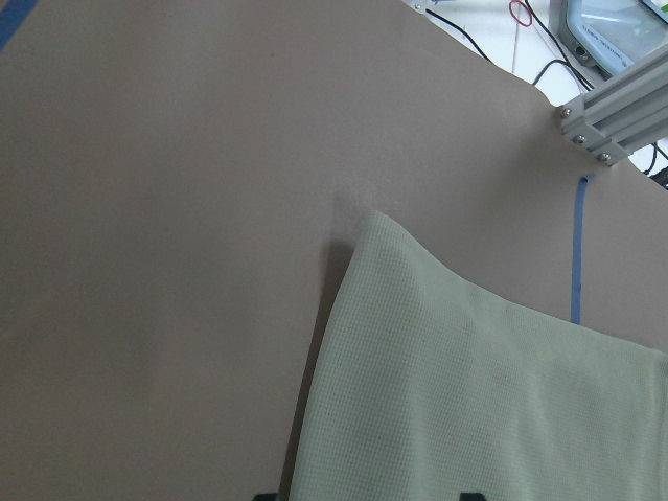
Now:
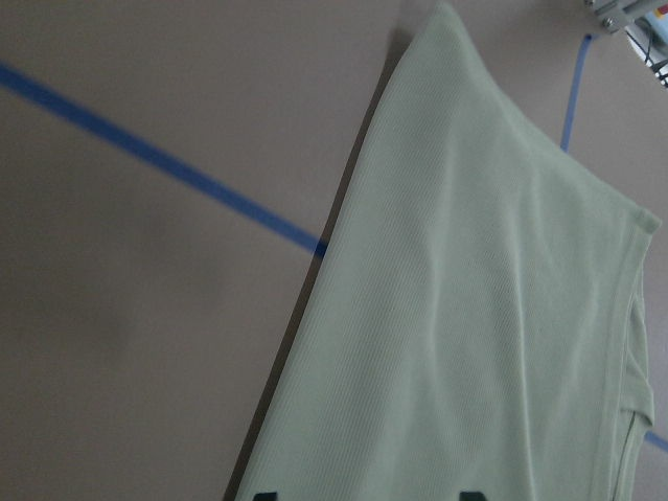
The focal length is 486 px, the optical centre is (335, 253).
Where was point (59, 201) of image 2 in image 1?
out of view
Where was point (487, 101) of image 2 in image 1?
[472, 308]
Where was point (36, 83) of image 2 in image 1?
out of view
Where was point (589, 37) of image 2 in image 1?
[584, 179]
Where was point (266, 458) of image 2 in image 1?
out of view
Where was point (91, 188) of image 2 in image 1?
out of view
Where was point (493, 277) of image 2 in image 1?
out of view
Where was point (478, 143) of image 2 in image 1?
[467, 367]
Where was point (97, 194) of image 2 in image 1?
out of view
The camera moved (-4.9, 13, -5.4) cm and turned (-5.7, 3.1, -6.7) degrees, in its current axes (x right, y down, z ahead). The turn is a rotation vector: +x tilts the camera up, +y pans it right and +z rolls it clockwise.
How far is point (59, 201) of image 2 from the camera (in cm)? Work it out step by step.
In image 1: out of view, so can't triangulate
Depth: about 21.0 cm
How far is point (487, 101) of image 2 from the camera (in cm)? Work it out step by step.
In image 1: (472, 308)
Lens distortion: small
With the camera's turn undone = (472, 308) rotated by (5.7, -3.1, 6.7) degrees = (439, 273)
Shift in y = 273 - 101 = 172 px
Pixels from centre = 273 - 253 = 20 px
Depth = (focal length * move down - pixels from centre * move ahead) / shift = (486 * 13 - 20 * (-5.4)) / 172 = (6318 - (-108)) / 172 = 6426 / 172 = 37.4 cm
